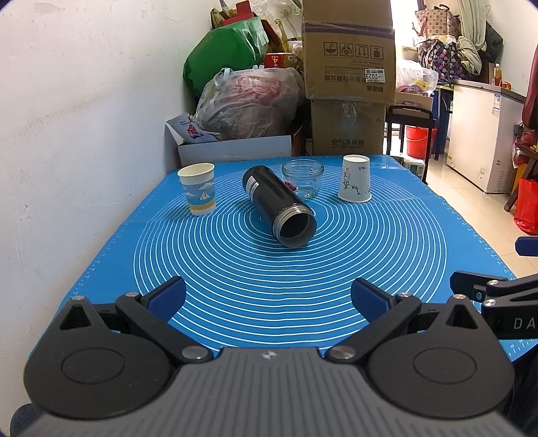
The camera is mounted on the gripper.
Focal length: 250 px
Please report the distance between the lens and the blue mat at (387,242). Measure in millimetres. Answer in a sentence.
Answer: In camera coordinates, the blue mat at (387,242) has a depth of 350 mm.
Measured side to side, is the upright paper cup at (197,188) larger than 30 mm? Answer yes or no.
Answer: yes
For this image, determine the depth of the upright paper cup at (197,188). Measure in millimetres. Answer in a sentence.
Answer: From the look of it, the upright paper cup at (197,188) is 436 mm from the camera.
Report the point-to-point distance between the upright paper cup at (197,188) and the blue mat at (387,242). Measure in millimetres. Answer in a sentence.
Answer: The distance of the upright paper cup at (197,188) from the blue mat at (387,242) is about 331 mm.
